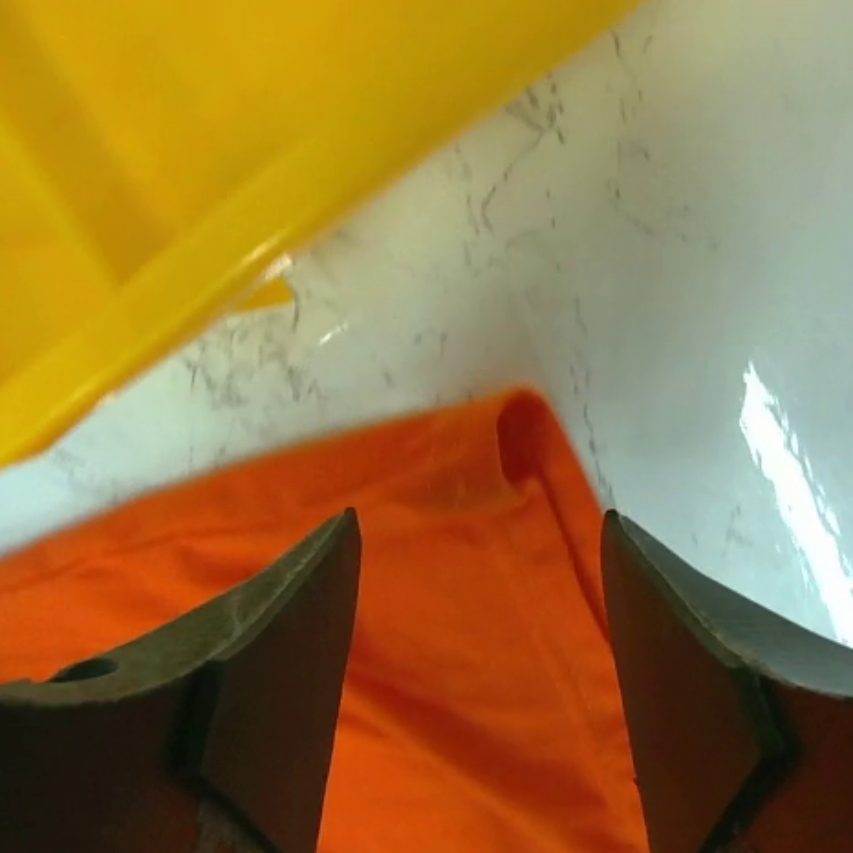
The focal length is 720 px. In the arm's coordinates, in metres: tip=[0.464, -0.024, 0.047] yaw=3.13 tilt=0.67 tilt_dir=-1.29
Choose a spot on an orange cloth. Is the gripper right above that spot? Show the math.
Orange cloth: at (480, 762)
Going straight down, the gripper lands at: (503, 496)
Error right in the image ≈ -0.006 m
Error up in the image ≈ -0.078 m
Image right, in the arm's axes = (cos(yaw), sin(yaw)) = (cos(3.13), sin(3.13)) = (-1.000, 0.012)
Image up, in the arm's axes = (-sin(yaw), cos(yaw)) = (-0.012, -1.000)
Move = error right × image right + error up × image up = -0.006 × (-1.000, 0.012) + (-0.078) × (-0.012, -1.000) = (0.007, 0.078) m
New position = tip + move = (0.464, -0.024) + (0.007, 0.078) = (0.471, 0.054) m
Distance to move = √(0.007² + 0.078²) = 0.078 m
Lined up (within 0.02 m)? 0.078 ≥ 0.02, so no
